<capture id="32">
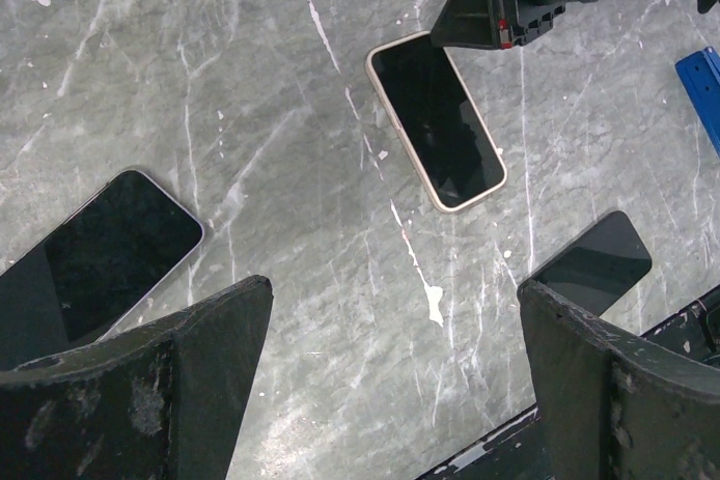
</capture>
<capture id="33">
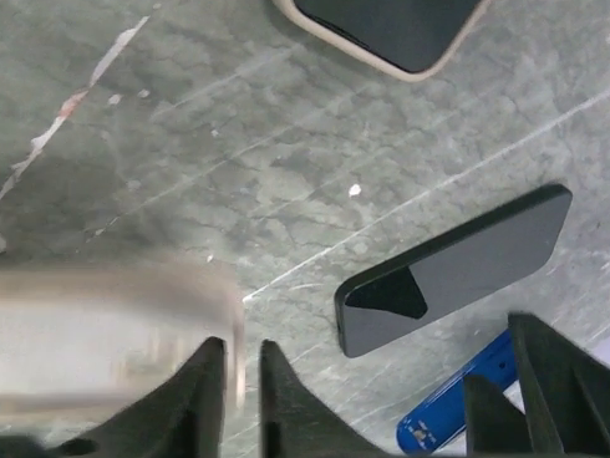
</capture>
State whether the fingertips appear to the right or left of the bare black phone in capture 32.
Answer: right
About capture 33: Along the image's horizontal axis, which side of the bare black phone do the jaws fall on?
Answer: left
